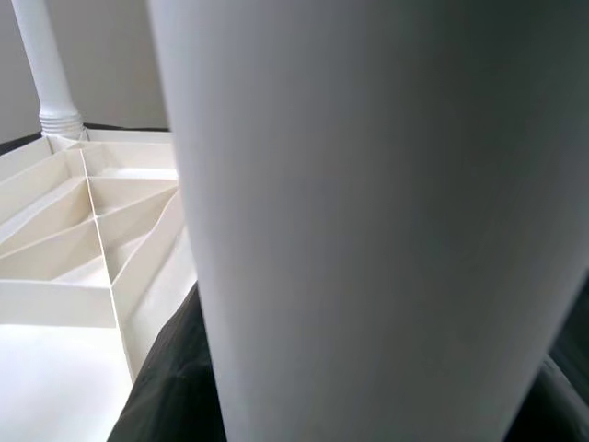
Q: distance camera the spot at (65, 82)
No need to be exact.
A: 0.45 m
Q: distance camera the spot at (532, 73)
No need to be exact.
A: 0.04 m
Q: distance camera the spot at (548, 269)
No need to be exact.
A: 0.05 m
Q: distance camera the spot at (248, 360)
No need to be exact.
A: 0.06 m
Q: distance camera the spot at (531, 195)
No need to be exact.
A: 0.04 m
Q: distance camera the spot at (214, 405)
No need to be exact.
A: 0.06 m
